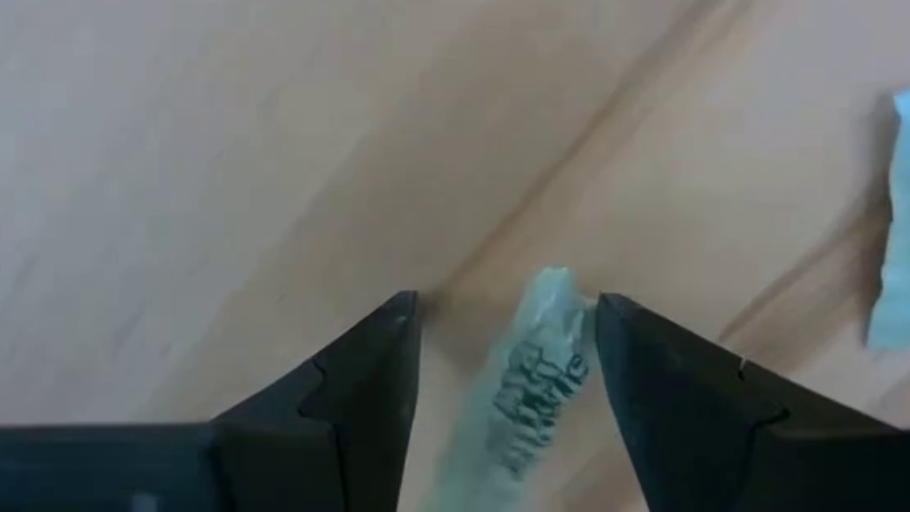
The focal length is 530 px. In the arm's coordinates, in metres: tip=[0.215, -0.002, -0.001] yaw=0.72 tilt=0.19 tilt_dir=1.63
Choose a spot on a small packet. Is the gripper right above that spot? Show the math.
Small packet: pixel (529, 380)
Going straight down, the gripper lands at: (511, 314)
Offset right in the picture ~ 0.004 m
Offset up in the picture ~ -0.015 m
Picture right, in the arm's axes = (cos(yaw), sin(yaw)) = (cos(0.72), sin(0.72)) = (0.752, 0.659)
Picture up, in the arm's axes = (-sin(yaw), cos(yaw)) = (-0.659, 0.752)
Move = offset right * picture right + offset up * picture up = 0.004 * (0.752, 0.659) + (-0.015) * (-0.659, 0.752) = (0.013, -0.009) m
New position = tip + move = (0.215, -0.002) + (0.013, -0.009) = (0.228, -0.011) m
Length of the move = sqrt(0.013**2 + (-0.009)**2) = 0.016 m
Lined up (within 0.02 m)? 0.016 < 0.02, so yes
